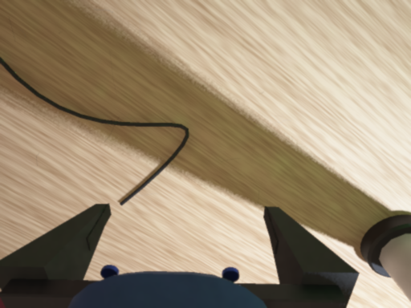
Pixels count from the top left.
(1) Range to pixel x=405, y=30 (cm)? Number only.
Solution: 23.7
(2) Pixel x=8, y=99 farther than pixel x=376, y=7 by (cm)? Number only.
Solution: 4.3
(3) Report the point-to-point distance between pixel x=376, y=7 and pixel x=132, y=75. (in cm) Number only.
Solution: 24.4
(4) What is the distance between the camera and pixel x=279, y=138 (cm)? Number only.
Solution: 28.1
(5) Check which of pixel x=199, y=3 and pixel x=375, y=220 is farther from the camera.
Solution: pixel x=375, y=220
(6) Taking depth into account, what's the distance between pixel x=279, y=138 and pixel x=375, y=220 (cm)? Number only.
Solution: 17.3
